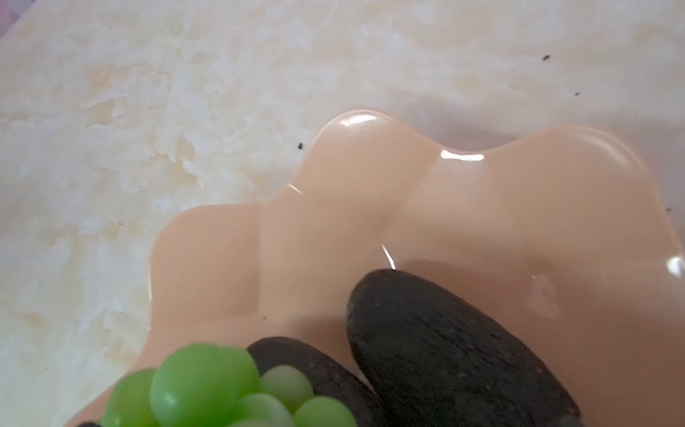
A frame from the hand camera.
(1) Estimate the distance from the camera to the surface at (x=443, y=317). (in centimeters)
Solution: 17.3
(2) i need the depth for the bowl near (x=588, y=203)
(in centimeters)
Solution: 16.7
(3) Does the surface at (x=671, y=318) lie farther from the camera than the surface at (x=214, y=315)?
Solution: No
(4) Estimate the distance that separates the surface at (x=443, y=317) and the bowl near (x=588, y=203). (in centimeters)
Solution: 6.5
